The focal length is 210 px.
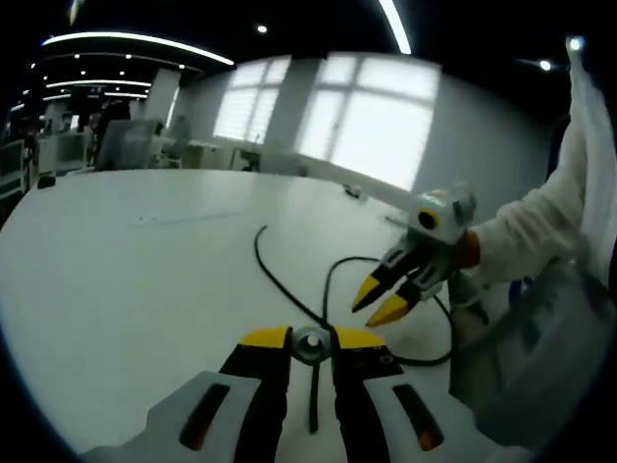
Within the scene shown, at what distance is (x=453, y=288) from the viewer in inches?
41.87

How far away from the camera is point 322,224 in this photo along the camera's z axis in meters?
0.668

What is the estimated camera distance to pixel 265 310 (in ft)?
0.822

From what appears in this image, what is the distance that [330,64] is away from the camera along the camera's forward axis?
7.666 feet

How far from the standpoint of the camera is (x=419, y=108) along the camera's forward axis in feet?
6.248

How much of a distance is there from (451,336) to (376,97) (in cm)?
273.0

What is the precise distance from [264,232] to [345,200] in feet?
2.851

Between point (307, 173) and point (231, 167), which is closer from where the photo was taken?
point (307, 173)

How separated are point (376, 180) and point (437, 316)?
7.455 ft

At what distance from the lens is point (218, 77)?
356.1 cm

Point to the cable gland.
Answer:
(309, 343)

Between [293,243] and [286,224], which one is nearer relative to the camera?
[293,243]

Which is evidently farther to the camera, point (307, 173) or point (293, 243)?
point (307, 173)

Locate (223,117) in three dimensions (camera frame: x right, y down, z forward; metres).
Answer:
(-1.775, -2.377, 3.604)

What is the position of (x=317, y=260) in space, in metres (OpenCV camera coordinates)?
(0.018, 0.060, 0.427)

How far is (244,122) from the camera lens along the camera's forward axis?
3.326m

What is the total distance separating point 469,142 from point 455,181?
0.516 m

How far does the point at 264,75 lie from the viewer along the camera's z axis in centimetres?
292.8
